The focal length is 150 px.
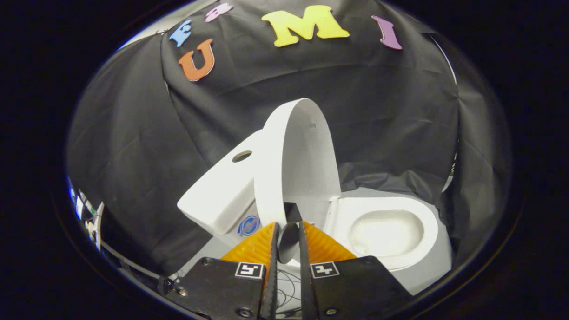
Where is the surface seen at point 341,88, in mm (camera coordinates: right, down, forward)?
(281, -420, 632)

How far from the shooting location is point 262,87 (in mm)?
708

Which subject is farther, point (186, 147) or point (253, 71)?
point (186, 147)

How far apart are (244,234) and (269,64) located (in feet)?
2.650

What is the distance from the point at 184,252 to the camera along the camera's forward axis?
0.646 meters

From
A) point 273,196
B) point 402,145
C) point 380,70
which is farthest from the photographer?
point 402,145

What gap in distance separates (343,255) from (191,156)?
1107 mm

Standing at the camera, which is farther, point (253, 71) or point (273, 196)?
point (253, 71)

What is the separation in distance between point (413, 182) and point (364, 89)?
74.3cm

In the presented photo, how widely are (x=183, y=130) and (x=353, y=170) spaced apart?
4.008 ft

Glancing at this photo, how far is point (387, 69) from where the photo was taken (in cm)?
47.4

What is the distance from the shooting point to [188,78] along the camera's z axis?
66.0 cm

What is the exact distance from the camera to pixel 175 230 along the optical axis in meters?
0.678

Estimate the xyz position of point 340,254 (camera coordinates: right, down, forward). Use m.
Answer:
(0.037, 0.073, 0.076)

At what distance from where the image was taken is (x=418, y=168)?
27.65 inches

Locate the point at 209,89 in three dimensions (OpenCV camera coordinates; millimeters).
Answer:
(-465, -502, 740)

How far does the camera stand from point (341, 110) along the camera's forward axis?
2.337 feet

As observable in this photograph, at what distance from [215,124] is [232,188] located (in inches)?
32.31

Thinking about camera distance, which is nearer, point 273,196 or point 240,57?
point 273,196

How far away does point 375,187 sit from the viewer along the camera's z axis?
0.900 m

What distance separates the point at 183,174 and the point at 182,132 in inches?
13.37

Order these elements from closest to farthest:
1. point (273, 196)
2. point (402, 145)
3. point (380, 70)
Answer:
point (273, 196) < point (380, 70) < point (402, 145)

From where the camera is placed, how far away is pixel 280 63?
0.603m
